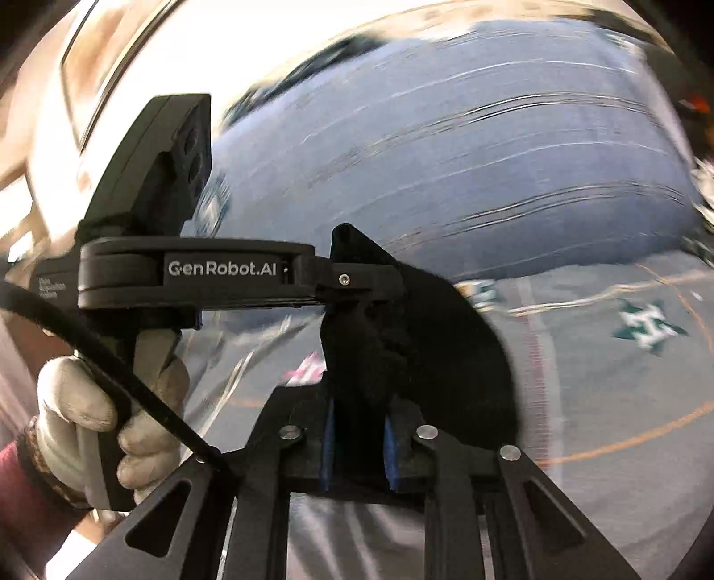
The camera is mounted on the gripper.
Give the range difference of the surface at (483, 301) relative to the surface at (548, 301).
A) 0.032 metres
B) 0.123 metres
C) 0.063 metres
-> C
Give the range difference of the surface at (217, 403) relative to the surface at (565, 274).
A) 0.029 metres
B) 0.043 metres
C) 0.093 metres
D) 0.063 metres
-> C
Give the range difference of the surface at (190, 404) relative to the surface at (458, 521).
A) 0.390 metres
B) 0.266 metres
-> A
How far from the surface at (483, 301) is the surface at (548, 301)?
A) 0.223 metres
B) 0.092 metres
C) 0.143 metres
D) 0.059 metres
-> B
